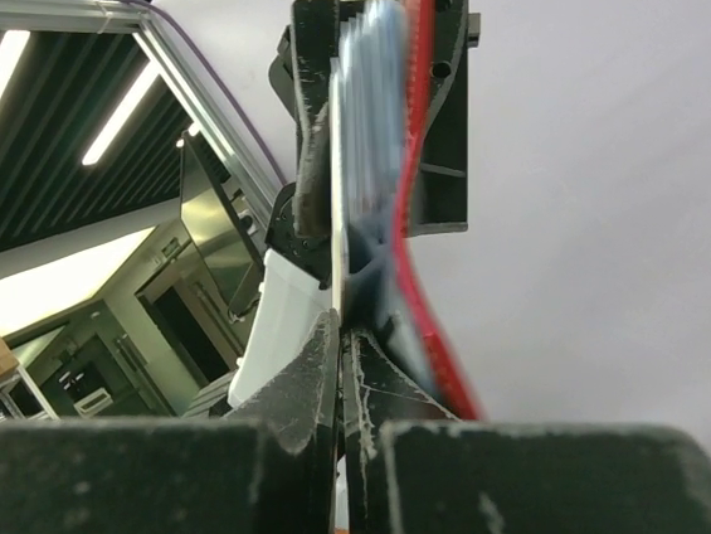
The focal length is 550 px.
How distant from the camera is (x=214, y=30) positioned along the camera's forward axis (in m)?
0.747

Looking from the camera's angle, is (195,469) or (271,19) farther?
(271,19)

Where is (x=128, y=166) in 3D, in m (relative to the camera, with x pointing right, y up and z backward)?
(-1.617, 0.714, -3.836)

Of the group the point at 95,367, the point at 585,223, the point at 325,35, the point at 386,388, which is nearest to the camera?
the point at 386,388

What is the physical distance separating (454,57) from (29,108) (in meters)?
3.010

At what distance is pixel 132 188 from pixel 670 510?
177.47 inches

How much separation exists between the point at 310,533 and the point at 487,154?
614 mm

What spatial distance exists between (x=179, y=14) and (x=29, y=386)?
303.3cm

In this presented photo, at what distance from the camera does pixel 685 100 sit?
1.720 feet

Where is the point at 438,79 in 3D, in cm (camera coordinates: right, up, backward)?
(3.2, 7.2, -20.8)

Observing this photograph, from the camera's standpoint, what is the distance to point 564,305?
65.2 centimetres

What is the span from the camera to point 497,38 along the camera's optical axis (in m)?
0.584

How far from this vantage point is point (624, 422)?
0.668 metres

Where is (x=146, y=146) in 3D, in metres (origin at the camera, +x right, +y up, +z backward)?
(-1.460, 0.840, -3.757)

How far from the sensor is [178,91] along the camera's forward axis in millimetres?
783

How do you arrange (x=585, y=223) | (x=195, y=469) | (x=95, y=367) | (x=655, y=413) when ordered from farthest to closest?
(x=95, y=367) > (x=655, y=413) > (x=585, y=223) > (x=195, y=469)

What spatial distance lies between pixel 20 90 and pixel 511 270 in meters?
2.671

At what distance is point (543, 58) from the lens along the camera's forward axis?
0.569m

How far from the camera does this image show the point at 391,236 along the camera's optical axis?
0.440 feet

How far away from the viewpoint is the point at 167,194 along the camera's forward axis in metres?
4.669

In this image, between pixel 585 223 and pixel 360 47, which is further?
pixel 585 223

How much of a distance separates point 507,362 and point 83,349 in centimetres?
465.9

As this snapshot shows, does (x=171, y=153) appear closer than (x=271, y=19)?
No
